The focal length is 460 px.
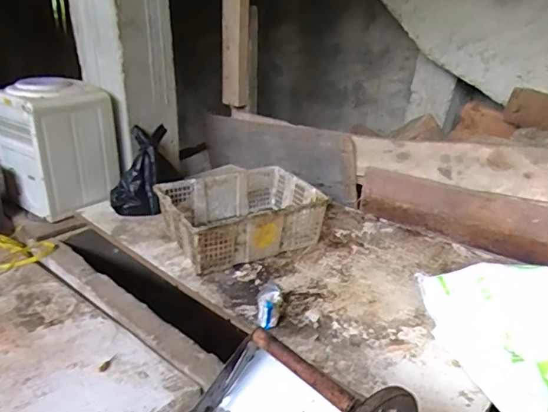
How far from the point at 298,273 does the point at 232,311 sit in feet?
0.837

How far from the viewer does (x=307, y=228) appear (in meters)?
1.491

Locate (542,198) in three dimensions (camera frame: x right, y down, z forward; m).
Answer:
(0.808, -0.022, 1.377)

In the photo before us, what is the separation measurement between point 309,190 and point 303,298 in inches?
16.58

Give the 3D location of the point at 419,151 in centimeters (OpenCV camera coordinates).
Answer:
(49.9, -18.6, 156.4)

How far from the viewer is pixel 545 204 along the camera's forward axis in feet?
4.531

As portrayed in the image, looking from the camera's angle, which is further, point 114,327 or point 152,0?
point 152,0

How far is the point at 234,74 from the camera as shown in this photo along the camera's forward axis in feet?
6.569

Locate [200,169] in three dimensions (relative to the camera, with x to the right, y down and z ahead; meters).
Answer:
(-0.362, -0.179, 2.256)

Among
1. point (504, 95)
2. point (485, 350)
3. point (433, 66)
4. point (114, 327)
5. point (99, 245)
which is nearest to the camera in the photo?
point (485, 350)

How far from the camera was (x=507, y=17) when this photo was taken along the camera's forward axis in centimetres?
222.4

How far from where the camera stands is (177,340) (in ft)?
3.611

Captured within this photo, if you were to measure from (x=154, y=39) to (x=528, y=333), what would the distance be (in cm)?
149.6

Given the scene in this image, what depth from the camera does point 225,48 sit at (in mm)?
2005

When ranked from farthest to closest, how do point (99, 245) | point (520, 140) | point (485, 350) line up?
1. point (520, 140)
2. point (99, 245)
3. point (485, 350)

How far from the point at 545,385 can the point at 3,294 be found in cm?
132.2

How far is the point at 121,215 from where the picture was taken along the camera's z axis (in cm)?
159.9

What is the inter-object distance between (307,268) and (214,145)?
1.045m

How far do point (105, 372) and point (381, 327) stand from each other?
0.653m

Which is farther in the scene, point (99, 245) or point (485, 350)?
point (99, 245)

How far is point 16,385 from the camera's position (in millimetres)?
963

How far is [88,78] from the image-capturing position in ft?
5.651

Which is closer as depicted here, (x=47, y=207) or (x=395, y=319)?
(x=395, y=319)
